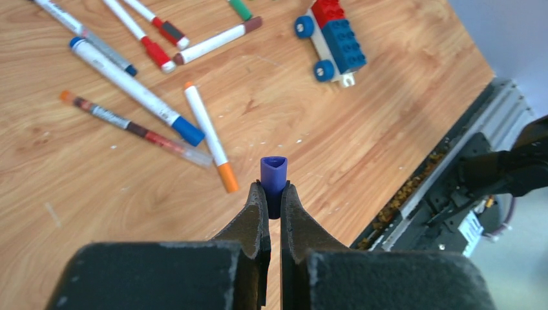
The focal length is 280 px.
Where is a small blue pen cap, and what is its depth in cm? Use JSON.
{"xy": [190, 134], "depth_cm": 27.3}
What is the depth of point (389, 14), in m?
0.466
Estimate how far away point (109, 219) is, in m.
0.241
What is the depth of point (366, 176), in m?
0.368
